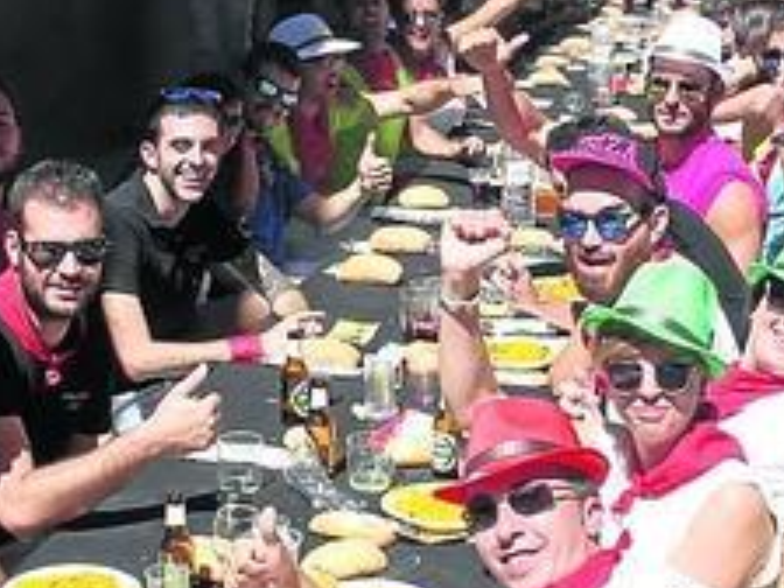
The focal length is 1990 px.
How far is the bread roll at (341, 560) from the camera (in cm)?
487.1
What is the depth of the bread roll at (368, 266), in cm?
752.0
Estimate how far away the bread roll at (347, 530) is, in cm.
510.5
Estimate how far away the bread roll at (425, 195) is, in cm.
877.3
